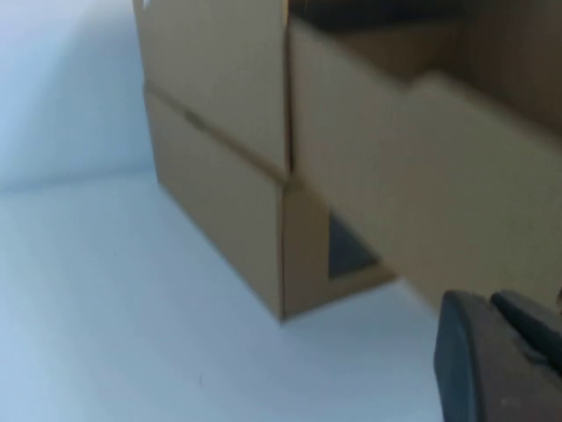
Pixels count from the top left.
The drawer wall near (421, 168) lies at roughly 258 mm from the camera.
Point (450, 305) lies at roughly 110 mm from the camera.
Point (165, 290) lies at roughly 477 mm from the camera.
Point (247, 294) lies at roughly 465 mm from the camera.
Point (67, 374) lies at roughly 390 mm from the camera.
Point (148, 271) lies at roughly 505 mm from the camera.
